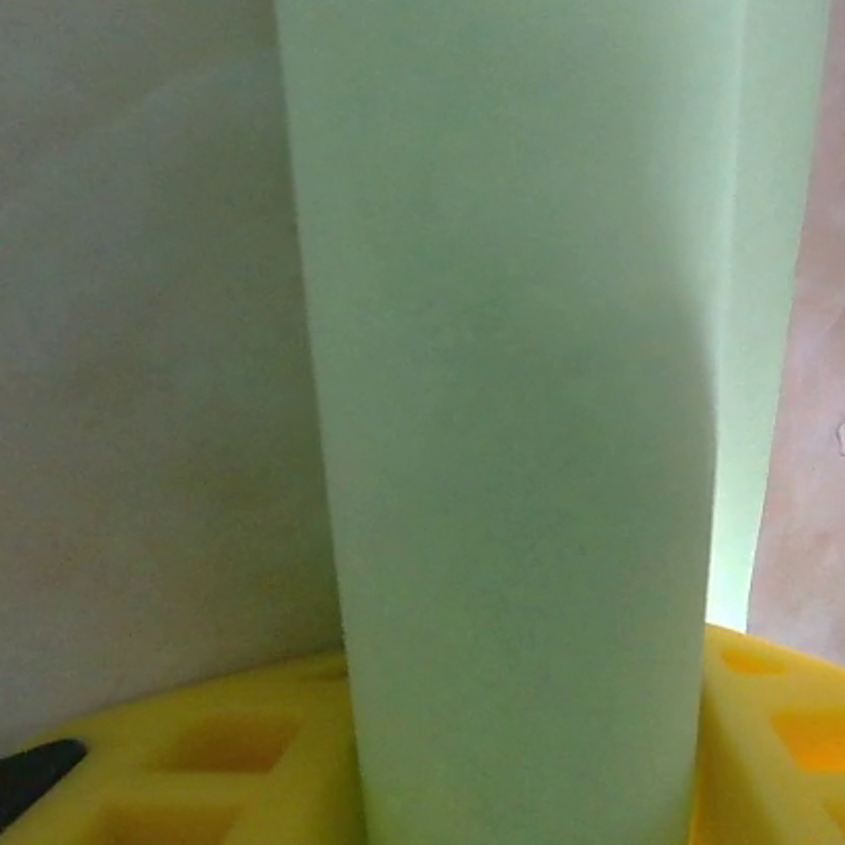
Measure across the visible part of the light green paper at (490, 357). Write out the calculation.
Physical span ≈ 2.6 cm
Opposite edges: (315, 357), (720, 357)
Span in the image = 720 - 315 = 405 px
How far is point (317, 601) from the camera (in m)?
0.082
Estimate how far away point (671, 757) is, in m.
0.062
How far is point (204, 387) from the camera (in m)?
0.068
